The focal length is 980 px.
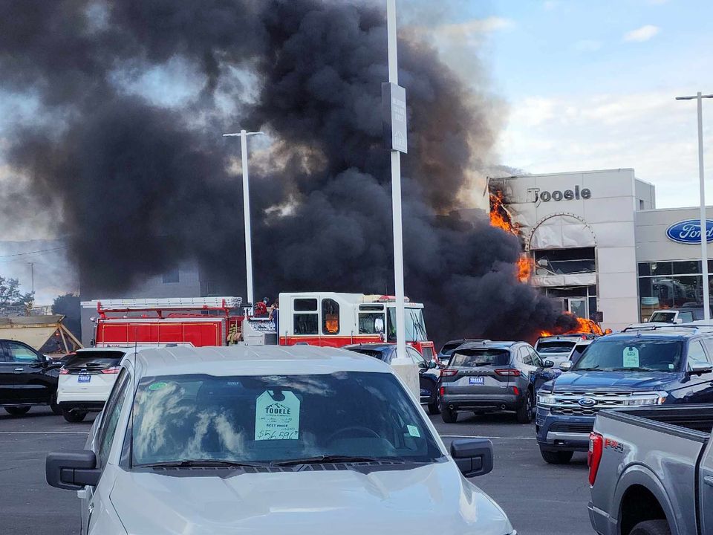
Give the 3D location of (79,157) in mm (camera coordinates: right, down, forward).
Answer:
(-13498, -5381, 47812)

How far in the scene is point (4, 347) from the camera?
20.6 m

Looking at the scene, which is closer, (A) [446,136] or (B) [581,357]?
(B) [581,357]

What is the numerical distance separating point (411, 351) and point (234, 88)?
31447mm

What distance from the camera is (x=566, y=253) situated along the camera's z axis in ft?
164

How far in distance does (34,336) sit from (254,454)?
30.3 meters

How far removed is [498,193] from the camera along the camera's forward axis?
48.7 m

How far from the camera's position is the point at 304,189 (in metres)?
47.7

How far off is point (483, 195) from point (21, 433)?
116 ft

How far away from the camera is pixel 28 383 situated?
2077 cm

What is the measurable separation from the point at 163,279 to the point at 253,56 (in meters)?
12.4

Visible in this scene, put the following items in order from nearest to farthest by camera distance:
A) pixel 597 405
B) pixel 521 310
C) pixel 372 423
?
pixel 372 423, pixel 597 405, pixel 521 310

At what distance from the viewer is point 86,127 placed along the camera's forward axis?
4803cm

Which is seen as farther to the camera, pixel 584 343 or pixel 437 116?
pixel 437 116

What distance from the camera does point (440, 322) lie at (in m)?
43.7

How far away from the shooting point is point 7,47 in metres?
48.3

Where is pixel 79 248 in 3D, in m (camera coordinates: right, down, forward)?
(-13.43, -0.92, 47.56)

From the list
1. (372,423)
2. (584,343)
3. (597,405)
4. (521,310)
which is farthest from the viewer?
(521,310)

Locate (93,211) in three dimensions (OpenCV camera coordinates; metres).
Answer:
(-12.71, -2.71, 47.31)

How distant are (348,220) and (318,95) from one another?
838 centimetres

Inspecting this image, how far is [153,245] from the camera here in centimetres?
4834

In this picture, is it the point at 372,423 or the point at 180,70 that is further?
the point at 180,70

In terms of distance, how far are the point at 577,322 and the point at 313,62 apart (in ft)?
61.0
